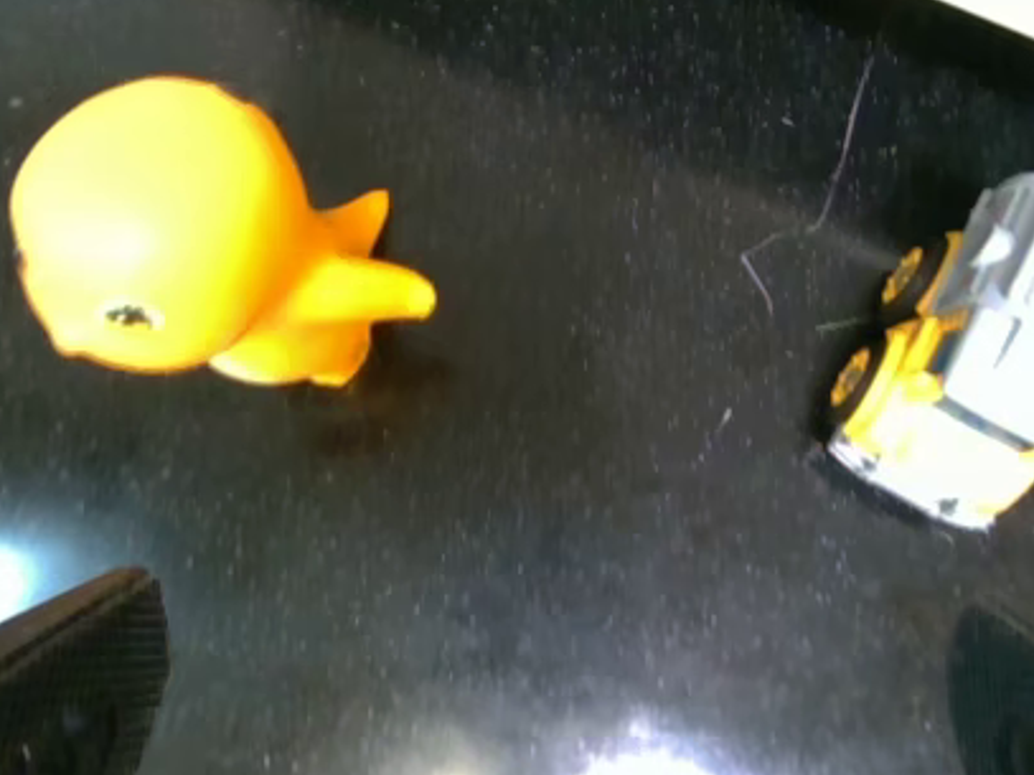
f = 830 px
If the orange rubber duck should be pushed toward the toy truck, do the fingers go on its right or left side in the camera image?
Left
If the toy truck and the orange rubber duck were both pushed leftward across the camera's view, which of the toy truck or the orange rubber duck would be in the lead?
The orange rubber duck
